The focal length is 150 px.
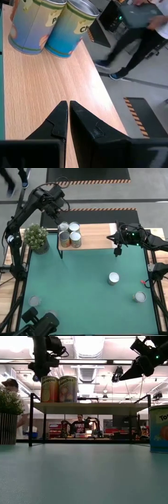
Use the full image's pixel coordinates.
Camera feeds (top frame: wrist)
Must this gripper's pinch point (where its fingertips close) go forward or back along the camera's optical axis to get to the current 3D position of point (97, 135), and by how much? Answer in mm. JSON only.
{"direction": "back", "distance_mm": 48}

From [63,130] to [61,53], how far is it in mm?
243

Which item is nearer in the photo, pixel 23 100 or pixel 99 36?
pixel 23 100

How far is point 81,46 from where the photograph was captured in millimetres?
375

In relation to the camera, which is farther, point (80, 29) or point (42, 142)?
point (80, 29)

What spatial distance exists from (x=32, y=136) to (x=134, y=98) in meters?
2.376

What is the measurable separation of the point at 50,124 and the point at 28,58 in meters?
0.211

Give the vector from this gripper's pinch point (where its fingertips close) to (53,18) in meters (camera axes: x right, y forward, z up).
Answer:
(-0.039, 0.116, 0.117)

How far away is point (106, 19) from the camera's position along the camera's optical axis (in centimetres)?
348.2

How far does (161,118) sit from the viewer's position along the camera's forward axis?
2.342 metres

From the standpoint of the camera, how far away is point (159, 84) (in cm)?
305.2

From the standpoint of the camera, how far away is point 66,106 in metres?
0.093

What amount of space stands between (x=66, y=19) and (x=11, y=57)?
0.356ft

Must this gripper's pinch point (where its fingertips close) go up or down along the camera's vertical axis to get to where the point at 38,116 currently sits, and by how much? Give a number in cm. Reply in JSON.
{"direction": "down", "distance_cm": 2.8}

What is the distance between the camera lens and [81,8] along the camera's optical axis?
0.249 metres

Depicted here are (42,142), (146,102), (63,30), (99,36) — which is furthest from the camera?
(99,36)

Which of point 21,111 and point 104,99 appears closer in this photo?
point 21,111

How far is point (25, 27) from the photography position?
22.0 centimetres

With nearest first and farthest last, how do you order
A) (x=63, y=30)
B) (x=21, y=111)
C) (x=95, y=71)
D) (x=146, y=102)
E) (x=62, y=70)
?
1. (x=21, y=111)
2. (x=63, y=30)
3. (x=62, y=70)
4. (x=95, y=71)
5. (x=146, y=102)

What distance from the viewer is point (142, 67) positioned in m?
3.141

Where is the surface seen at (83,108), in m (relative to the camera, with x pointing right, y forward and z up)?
(-0.001, 0.093, -0.014)

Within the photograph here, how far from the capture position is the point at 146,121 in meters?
2.125

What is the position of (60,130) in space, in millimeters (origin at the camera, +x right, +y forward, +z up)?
(-10, 64, -20)

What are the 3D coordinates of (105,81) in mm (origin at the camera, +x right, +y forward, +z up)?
(278, 2165, 30)

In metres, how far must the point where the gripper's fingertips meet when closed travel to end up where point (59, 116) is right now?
0.032

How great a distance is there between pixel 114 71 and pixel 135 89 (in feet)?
1.373

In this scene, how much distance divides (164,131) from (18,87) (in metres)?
2.366
